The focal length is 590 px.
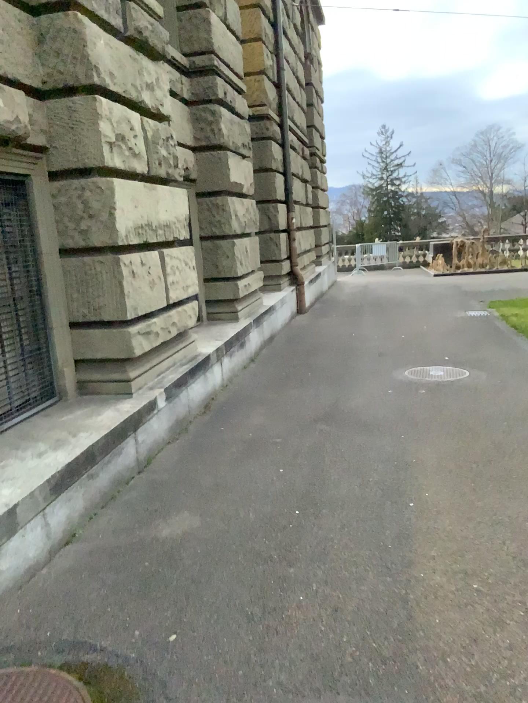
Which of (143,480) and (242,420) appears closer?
(143,480)

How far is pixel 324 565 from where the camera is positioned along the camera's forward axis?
106 inches

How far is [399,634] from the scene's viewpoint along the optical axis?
221cm

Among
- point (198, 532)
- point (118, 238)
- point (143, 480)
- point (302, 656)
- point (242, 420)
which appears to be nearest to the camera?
point (302, 656)

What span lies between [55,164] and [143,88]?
1.11m

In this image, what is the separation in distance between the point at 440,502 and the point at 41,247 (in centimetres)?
299

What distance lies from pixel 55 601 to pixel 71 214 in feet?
8.31

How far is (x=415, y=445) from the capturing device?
13.8 ft

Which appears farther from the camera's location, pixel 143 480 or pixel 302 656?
pixel 143 480

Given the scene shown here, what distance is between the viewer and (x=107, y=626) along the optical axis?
2.31m

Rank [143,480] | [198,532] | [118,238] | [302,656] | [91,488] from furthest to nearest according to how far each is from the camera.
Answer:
[118,238], [143,480], [91,488], [198,532], [302,656]

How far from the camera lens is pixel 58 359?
4.07 m

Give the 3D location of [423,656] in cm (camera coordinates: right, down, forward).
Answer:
(57, 112, 209)

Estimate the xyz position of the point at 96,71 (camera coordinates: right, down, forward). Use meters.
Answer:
(-1.10, -1.80, 3.87)

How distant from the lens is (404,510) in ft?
10.5

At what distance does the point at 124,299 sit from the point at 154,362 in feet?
2.66

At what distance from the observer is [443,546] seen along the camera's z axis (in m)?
2.81

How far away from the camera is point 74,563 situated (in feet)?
9.11

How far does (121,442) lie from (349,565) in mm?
1679

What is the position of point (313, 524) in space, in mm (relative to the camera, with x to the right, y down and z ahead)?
(267, 955, 3088)

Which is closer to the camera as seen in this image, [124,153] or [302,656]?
[302,656]

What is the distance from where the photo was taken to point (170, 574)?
266 cm

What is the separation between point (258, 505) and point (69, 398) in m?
1.65
